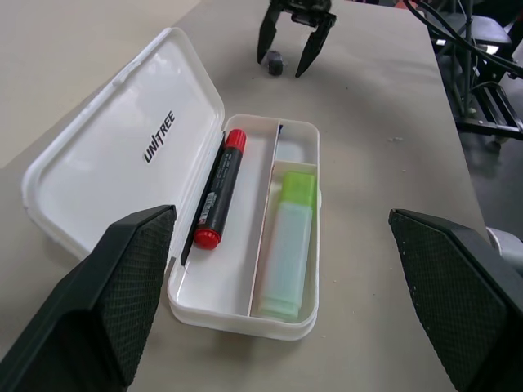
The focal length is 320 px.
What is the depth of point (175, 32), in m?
0.233
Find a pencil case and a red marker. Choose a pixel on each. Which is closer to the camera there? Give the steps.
Pencil case: pixel (131, 156), depth ≈ 18.2 cm
Red marker: pixel (219, 190), depth ≈ 22.8 cm
Compare the depths: 18.2 < 22.8
Answer: pencil case
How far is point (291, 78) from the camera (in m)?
0.379
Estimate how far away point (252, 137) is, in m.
0.292
